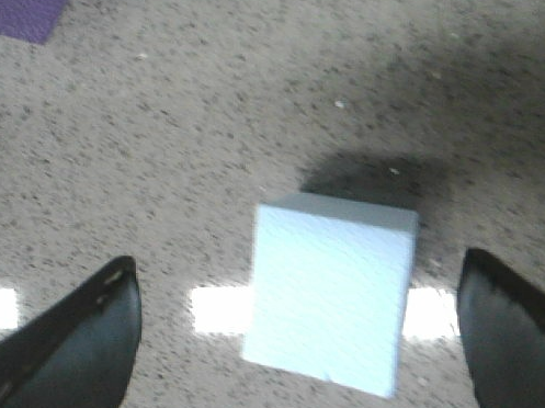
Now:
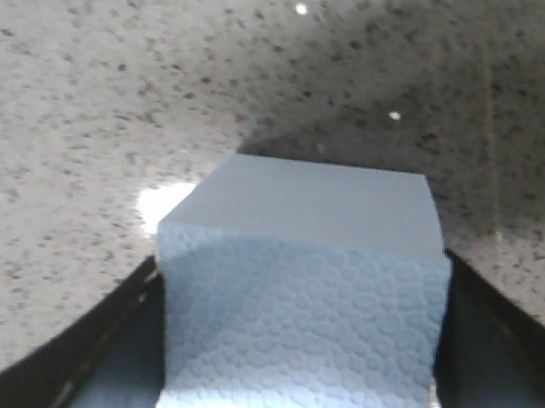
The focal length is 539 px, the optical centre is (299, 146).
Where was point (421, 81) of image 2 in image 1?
[411, 150]
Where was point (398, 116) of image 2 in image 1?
[396, 171]
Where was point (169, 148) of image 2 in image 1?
[253, 186]
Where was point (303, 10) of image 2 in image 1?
[340, 106]
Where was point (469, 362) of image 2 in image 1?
on the gripper
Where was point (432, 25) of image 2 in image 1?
[417, 117]
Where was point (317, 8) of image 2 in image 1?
[349, 105]
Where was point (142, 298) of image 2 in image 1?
on the gripper
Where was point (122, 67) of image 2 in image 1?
[230, 135]
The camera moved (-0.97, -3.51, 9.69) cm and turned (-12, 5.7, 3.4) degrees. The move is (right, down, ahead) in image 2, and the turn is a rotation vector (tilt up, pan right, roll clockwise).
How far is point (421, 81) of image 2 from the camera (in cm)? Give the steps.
In image 1: (411, 150)
Lens distortion: small
Without the rotation = (411, 150) rotated by (12, -5.7, -3.4) degrees = (354, 31)
Shift in x = 354 - 421 = -67 px
Pixels from centre = 354 - 299 = 55 px
Depth = (focal length * move right - pixels from centre * move ahead) / shift = (539 * (-0.97) - 55 * 9.69) / (-67) = (-522.83 - 532.95) / (-67) = -1055.78 / (-67) = 15.8 cm
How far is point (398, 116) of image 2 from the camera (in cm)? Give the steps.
In image 1: (396, 171)
Lens distortion: small
Without the rotation = (396, 171) rotated by (12, -5.7, -3.4) degrees = (340, 53)
Shift in y = 53 - 116 = -63 px
Pixels from centre = 53 - 146 = -93 px
Depth = (focal length * move down - pixels from centre * move ahead) / shift = (539 * (-3.51) - (-93) * 9.69) / (-63) = (-1891.89 - (-901.17)) / (-63) = -990.72 / (-63) = 15.7 cm
